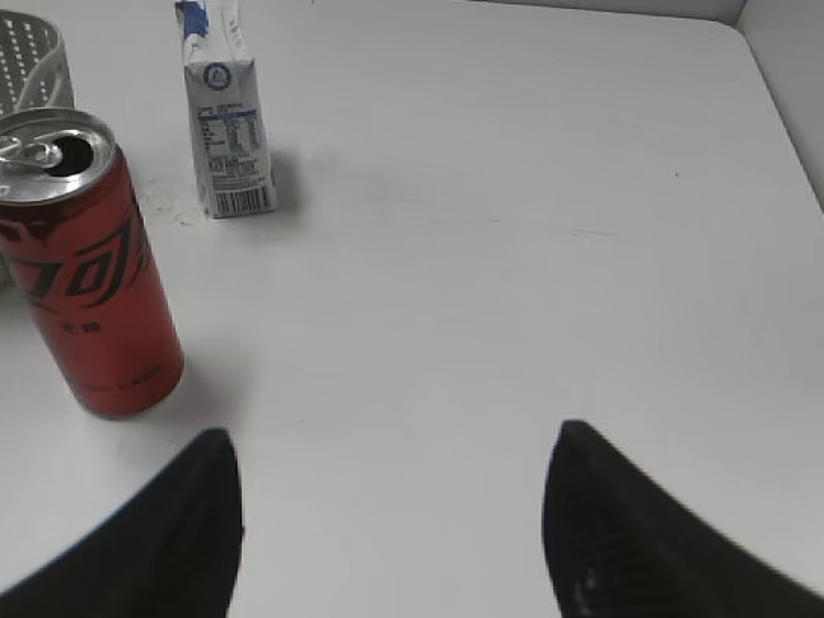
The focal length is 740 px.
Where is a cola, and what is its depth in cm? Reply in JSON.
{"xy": [74, 269], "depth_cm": 28.6}
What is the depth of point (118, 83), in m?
0.54
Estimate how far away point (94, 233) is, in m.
0.28
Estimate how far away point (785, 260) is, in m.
0.46
